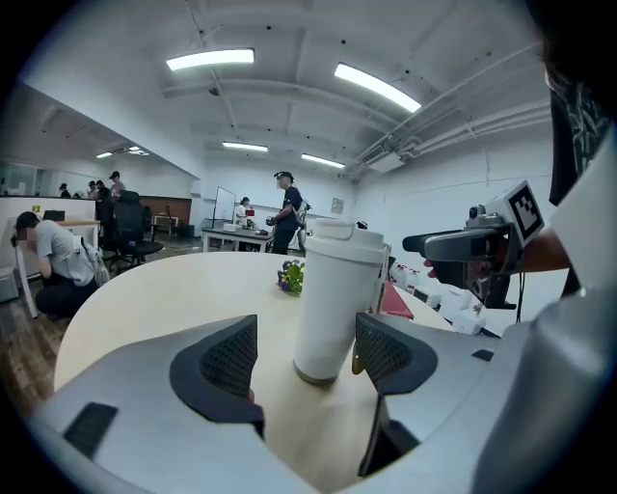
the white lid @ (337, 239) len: 6.9 centimeters
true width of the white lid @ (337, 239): 3.2 centimeters
